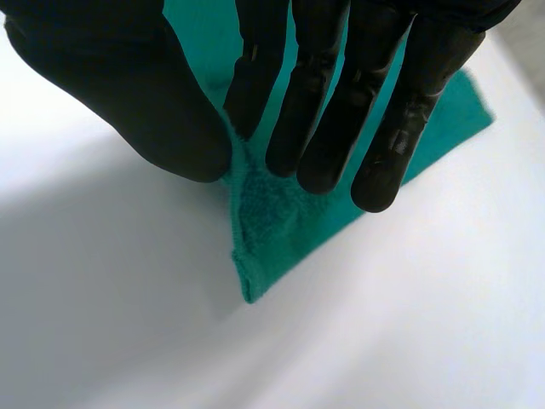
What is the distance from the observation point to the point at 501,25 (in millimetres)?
530

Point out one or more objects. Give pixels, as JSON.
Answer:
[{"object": "towel", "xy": [272, 222]}]

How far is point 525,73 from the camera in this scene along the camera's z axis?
53.0cm

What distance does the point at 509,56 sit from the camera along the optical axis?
21.09 inches

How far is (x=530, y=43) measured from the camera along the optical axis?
51.4 centimetres

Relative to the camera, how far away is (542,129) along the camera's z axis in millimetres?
496

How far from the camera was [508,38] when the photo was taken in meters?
0.530

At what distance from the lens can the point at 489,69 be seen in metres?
0.491
